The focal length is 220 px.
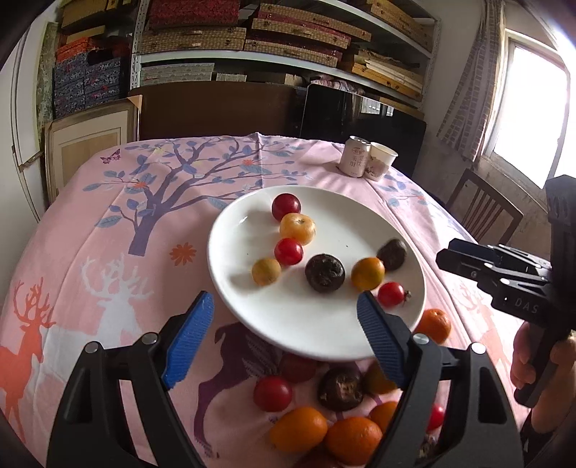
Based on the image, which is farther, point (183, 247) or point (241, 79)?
point (241, 79)

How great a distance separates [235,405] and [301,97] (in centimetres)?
128.5

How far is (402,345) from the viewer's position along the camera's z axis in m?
0.069

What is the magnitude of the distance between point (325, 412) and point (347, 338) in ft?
0.239

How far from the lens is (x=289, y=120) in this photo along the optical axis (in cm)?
111.2

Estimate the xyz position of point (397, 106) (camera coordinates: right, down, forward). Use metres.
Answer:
(0.766, -0.894, 1.173)

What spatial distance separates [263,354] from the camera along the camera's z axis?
175mm

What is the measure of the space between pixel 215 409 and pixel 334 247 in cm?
23.4

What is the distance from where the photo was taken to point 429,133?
4.191ft

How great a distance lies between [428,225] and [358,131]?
99.8 centimetres

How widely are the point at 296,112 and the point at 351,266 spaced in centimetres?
110.4

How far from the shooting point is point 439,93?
43.15 inches

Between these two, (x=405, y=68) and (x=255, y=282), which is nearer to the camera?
(x=255, y=282)

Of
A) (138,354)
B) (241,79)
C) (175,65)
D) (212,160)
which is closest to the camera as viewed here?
(138,354)

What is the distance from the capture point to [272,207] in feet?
0.930

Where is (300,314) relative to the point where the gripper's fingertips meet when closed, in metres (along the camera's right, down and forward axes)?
(0.015, 0.040, 0.074)

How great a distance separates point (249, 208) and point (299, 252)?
0.312ft

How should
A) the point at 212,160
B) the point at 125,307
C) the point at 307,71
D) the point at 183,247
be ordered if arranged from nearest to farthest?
the point at 125,307, the point at 183,247, the point at 212,160, the point at 307,71

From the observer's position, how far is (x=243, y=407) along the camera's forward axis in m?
0.134

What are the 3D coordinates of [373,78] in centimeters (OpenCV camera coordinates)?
(53.8, -96.9, 101.5)

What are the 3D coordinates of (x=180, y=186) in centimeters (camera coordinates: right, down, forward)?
(-17.9, -8.6, 34.1)

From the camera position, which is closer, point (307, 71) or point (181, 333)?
point (181, 333)

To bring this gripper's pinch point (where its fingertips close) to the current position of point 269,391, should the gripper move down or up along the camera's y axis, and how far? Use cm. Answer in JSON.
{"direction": "down", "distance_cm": 7.4}

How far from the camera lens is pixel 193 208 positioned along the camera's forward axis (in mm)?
302

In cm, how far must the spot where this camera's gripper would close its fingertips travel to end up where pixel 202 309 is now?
5.0

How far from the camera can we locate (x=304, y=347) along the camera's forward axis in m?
0.153

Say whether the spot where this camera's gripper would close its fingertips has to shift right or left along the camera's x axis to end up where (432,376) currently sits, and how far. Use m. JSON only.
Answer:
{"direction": "right", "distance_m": 0.048}
